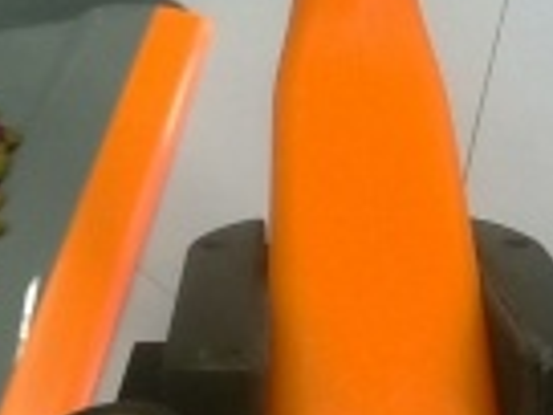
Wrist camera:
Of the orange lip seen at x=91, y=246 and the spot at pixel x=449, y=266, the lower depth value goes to the spot at pixel x=449, y=266.
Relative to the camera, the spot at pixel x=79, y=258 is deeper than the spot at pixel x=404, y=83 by 4 inches.
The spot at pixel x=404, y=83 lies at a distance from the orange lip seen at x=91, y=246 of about 5 inches.
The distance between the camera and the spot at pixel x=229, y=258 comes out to 4 inches.
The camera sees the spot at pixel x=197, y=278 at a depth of 4 inches.
